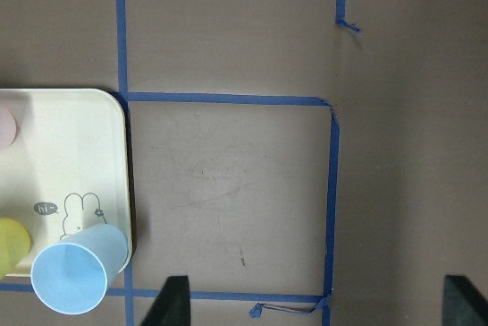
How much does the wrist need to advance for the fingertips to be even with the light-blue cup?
29 cm
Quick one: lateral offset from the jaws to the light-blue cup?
25 cm to the left
